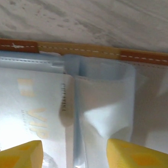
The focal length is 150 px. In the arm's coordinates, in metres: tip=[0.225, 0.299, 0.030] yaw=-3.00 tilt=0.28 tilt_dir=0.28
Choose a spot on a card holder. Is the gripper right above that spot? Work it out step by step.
Card holder: at (104, 97)
Where the gripper would land: (77, 141)
Error right in the image: about 0.015 m
Error up in the image: about 0.034 m
Image right, in the arm's axes = (cos(yaw), sin(yaw)) = (cos(-3.00), sin(-3.00)) = (-0.990, -0.141)
Image up, in the arm's axes = (-sin(yaw), cos(yaw)) = (0.141, -0.990)
Move = error right * image right + error up * image up = 0.015 * (-0.990, -0.141) + 0.034 * (0.141, -0.990) = (-0.010, -0.036) m
Goal = tip + move = (0.225, 0.299) + (-0.010, -0.036) = (0.215, 0.263) m
Distance to move = sqrt((-0.010)^2 + (-0.036)^2) = 0.037 m
Lined up (within 0.02 m)? 0.037 >= 0.02, so no
